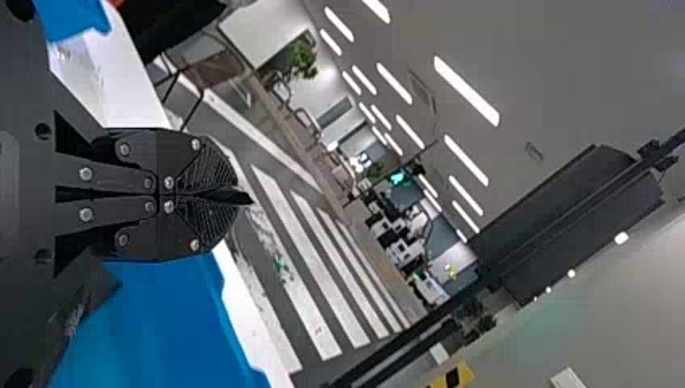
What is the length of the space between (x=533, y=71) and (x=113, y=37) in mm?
3270

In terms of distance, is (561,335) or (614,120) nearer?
(561,335)

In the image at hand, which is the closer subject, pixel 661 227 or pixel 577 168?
pixel 577 168

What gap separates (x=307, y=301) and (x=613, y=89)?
106.85 inches

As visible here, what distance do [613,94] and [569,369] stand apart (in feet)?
6.250

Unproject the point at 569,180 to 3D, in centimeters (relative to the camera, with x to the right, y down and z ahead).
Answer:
(93.1, -5.1, 146.5)

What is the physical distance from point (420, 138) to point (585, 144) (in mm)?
3733

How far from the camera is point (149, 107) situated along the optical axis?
0.646 meters

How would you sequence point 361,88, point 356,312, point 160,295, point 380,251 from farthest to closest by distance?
point 380,251
point 361,88
point 356,312
point 160,295

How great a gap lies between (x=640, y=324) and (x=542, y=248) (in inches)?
36.72

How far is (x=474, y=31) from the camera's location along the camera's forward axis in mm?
3492

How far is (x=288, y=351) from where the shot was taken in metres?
2.038

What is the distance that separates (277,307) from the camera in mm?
2280

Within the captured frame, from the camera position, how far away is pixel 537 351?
186.3 cm

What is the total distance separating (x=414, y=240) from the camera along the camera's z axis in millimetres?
7434

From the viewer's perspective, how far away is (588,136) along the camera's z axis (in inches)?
118.57

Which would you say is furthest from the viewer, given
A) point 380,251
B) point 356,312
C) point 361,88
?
point 380,251

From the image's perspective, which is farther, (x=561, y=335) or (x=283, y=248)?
(x=283, y=248)

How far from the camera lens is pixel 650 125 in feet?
7.763

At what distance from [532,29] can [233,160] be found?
2.915 m

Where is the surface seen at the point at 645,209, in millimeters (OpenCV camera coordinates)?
(1187, 68, 1387)

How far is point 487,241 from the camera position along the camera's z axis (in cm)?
150.2

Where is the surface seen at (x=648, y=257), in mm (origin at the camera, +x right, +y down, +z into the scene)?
(1576, 343, 1822)
